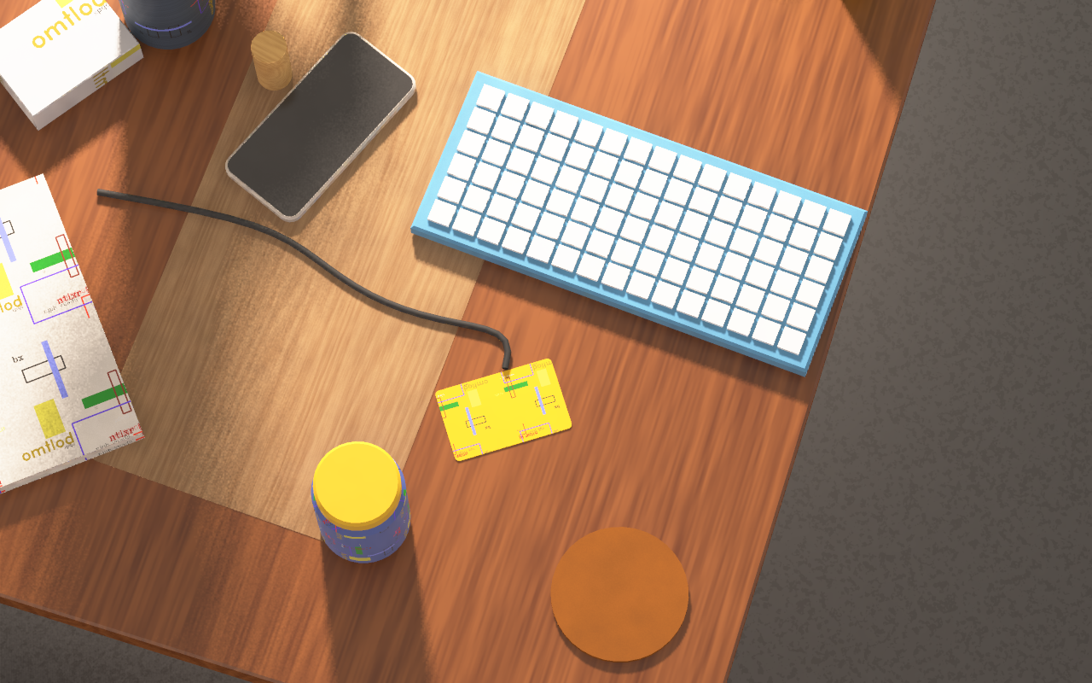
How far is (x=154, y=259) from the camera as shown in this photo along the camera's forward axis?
7.886ft

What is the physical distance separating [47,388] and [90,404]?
1.29 inches

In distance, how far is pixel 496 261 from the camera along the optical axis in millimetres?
2394

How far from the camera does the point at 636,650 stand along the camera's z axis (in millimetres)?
2310

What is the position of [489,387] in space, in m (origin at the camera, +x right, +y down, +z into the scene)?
(-0.040, 0.032, 2.372)

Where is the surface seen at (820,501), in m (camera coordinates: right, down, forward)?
(0.264, 0.154, 3.220)

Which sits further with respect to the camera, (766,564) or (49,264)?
(766,564)

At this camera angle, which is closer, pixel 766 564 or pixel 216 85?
pixel 216 85

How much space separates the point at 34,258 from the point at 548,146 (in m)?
0.38

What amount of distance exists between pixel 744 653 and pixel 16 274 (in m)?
1.03

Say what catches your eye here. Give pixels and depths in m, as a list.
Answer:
- card [503, 410]: 2.367 m

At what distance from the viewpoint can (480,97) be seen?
2.42 meters

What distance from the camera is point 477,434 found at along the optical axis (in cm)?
236.2

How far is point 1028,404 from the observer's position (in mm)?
3248

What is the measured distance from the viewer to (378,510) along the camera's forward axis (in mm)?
2244

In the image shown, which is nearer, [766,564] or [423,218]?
[423,218]

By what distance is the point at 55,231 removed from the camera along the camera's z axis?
7.858 feet

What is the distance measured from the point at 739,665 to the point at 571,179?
893mm
